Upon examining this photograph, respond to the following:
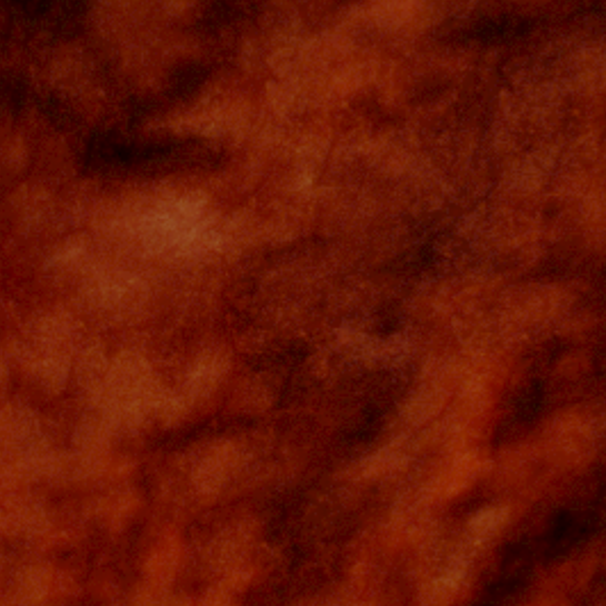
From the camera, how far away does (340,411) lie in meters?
1.60

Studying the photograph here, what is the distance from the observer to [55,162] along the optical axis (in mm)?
1437

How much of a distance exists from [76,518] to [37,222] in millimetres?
631

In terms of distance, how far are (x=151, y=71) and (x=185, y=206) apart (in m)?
0.28

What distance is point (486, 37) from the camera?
5.14ft

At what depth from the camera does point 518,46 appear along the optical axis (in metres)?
1.58

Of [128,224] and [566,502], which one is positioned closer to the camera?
[128,224]

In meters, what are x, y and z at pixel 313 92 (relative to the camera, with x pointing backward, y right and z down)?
(-1.50, 0.01, -0.42)

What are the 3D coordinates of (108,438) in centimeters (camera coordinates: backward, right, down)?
(-149, -42, 29)

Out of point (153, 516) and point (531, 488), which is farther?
point (531, 488)

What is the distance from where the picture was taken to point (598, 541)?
1.77m

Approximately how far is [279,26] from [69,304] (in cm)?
70

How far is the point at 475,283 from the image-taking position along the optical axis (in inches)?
64.1

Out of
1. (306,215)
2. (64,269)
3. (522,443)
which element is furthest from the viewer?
(522,443)

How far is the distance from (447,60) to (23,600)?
1436 millimetres

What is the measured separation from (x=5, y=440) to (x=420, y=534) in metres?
0.93

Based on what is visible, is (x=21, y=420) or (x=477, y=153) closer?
(x=21, y=420)

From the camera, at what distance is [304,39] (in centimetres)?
149

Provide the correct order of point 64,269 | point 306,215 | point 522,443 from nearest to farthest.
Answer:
point 64,269 < point 306,215 < point 522,443

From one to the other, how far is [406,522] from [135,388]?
676mm

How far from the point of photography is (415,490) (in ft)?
5.44

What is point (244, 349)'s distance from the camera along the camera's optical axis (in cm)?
154

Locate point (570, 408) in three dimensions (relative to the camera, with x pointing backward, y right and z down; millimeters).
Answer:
(-1711, 573, 236)
